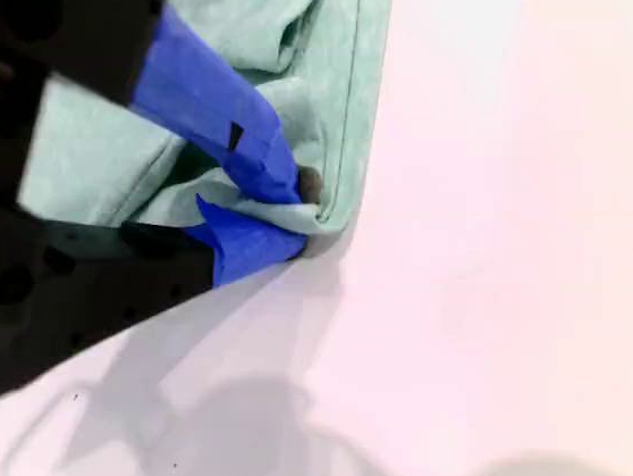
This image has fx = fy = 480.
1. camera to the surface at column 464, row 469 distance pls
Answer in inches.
4.4 in.
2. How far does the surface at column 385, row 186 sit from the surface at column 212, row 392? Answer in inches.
3.3 in.
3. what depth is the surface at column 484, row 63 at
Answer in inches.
5.5 in.
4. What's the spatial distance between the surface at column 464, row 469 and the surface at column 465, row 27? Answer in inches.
5.2 in.
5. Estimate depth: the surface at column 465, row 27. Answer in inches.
5.7 in.
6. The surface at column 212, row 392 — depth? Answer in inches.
5.8 in.
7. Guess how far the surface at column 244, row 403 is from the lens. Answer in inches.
5.5 in.
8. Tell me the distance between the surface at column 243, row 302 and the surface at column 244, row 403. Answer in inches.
1.2 in.
